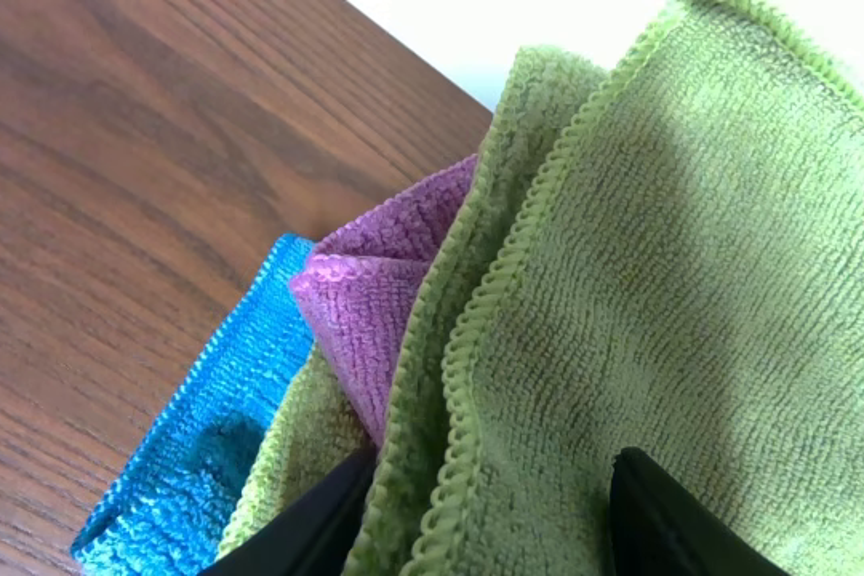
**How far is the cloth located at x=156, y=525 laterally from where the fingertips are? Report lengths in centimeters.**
left by 7.4

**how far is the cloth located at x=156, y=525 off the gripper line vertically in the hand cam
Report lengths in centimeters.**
down by 2.4

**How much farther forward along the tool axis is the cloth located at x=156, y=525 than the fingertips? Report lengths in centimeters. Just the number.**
0.7

